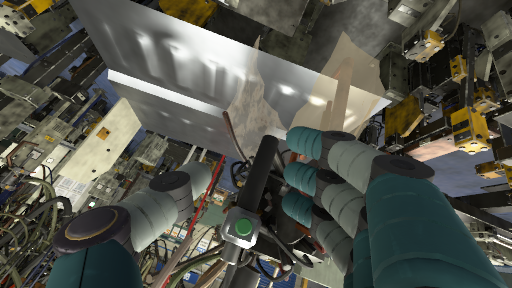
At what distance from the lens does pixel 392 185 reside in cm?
9.1

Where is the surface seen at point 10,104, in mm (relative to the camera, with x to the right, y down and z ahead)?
(-3236, -521, 2633)

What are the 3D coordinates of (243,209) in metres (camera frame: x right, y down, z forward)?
(-0.018, 0.094, 0.286)

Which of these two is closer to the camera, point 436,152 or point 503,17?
point 503,17

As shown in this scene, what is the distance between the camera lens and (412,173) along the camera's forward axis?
100mm

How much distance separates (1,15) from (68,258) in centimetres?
113.9

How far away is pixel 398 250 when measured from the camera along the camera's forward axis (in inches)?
2.43

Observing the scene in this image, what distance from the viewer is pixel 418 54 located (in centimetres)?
61.4

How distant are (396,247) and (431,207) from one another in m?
0.026

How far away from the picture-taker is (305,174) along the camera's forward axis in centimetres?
18.0

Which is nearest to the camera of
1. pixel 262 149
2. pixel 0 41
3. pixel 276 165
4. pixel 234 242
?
pixel 234 242

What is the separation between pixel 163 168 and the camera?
387.9cm

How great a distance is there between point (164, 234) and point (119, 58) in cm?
694.3

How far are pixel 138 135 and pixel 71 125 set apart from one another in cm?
153.5

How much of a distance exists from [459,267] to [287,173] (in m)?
0.142

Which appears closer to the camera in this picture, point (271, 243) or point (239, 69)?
point (271, 243)

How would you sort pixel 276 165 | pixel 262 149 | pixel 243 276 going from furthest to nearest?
pixel 243 276 → pixel 276 165 → pixel 262 149

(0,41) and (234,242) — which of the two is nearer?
(234,242)

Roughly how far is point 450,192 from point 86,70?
3.501 metres

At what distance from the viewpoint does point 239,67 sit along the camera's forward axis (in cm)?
66.5

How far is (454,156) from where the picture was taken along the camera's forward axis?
5.788 feet

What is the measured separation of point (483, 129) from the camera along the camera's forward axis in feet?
1.611

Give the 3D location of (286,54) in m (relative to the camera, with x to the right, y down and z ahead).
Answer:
(0.107, -0.315, 0.702)
